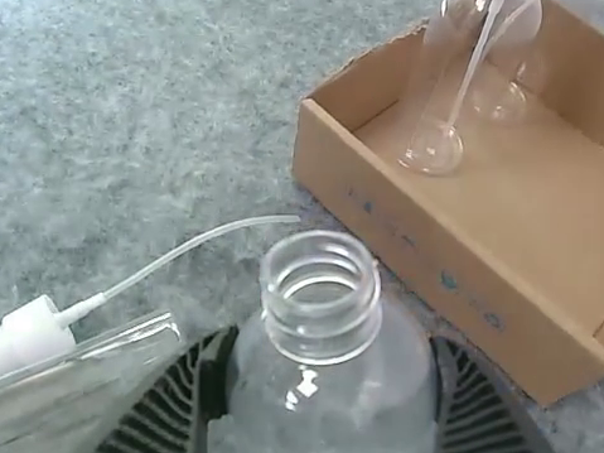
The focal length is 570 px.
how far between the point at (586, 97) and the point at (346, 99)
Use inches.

5.6in

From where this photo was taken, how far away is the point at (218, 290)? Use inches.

9.8in

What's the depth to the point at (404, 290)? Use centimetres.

26.1cm

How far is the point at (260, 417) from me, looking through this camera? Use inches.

4.1in

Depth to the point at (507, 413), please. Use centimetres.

9.4cm

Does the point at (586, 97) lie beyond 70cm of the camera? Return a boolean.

false

